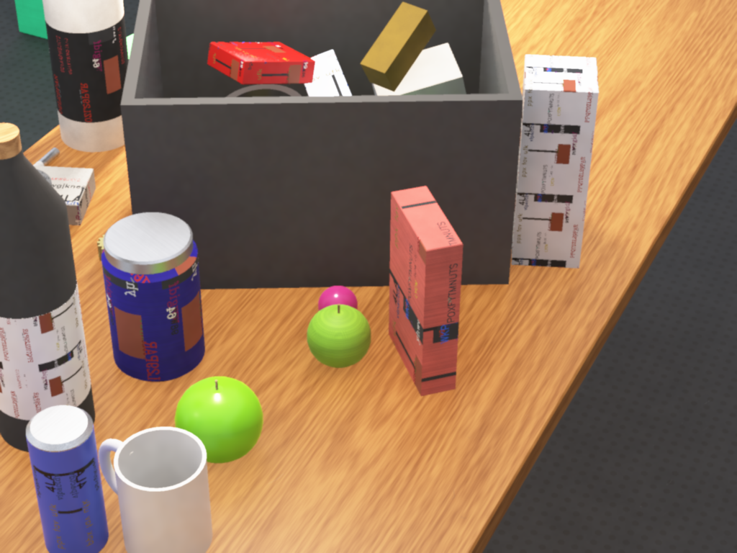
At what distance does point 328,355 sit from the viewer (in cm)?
143.9

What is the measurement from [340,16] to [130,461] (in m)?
0.61

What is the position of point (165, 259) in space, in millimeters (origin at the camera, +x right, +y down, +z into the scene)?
(-183, -15, 1368)

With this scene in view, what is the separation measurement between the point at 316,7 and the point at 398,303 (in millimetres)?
384

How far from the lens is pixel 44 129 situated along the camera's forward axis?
3096 millimetres

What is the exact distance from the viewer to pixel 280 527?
130.2 centimetres

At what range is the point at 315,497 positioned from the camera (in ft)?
4.36

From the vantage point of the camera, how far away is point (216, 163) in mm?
1475

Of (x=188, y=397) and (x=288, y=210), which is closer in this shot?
(x=188, y=397)

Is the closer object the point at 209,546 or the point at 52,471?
the point at 52,471

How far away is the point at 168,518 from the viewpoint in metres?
1.23

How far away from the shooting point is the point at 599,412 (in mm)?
2424

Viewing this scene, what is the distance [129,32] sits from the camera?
3.43 m

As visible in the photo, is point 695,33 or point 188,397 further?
point 695,33

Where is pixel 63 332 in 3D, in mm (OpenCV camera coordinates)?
(-262, 48, 1309)

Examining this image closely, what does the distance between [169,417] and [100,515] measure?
6.81 inches

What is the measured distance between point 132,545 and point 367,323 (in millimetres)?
328
